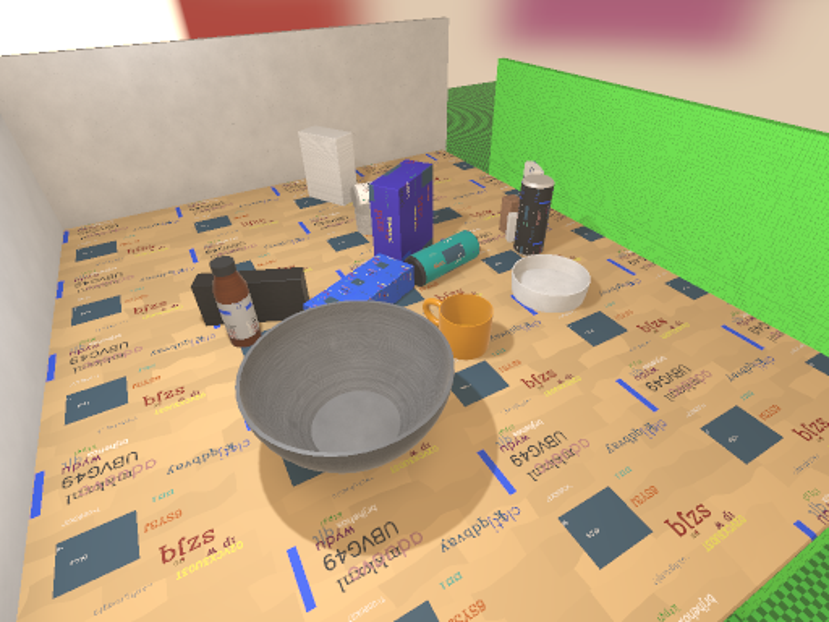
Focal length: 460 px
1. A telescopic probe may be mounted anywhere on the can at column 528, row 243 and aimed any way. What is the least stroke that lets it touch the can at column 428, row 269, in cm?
7.4 centimeters
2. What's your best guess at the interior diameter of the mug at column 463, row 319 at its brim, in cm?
6.9 centimeters
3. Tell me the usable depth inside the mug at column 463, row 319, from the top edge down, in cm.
5.1 centimeters
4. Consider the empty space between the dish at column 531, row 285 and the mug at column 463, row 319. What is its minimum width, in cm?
9.4 centimeters
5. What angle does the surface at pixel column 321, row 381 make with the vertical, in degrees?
41 deg
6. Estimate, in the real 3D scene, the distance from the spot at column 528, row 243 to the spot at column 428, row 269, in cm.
20.1 centimeters
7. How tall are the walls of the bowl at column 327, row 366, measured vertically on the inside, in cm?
9.7 centimeters
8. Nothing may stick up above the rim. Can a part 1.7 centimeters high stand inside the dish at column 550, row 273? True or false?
true
